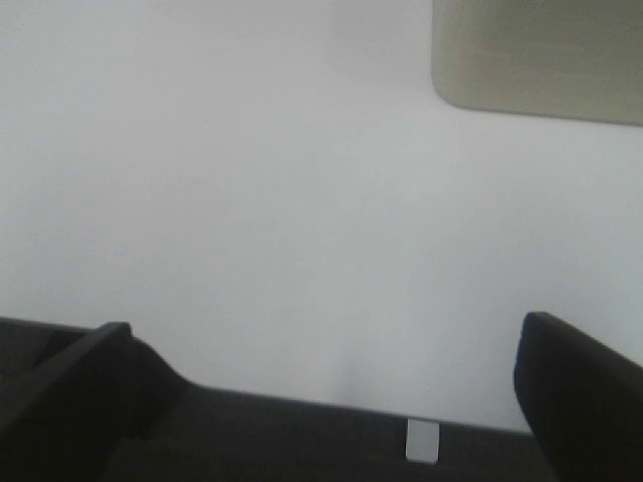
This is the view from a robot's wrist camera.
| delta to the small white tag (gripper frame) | right 6.2 centimetres, down 15.3 centimetres, forward 13.0 centimetres |
